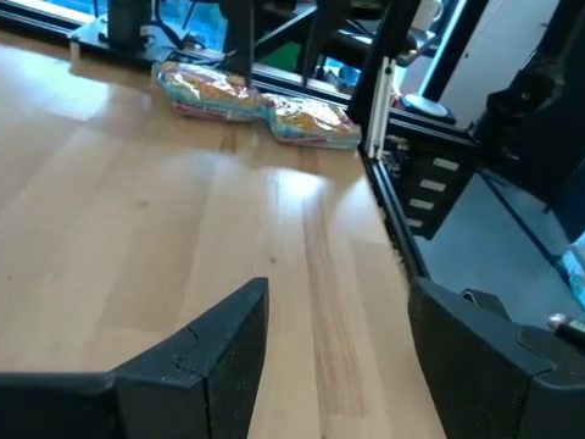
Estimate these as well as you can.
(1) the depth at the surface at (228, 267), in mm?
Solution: 312 mm
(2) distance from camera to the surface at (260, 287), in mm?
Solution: 99 mm
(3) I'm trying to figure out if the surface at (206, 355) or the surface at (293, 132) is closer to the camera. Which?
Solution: the surface at (206, 355)
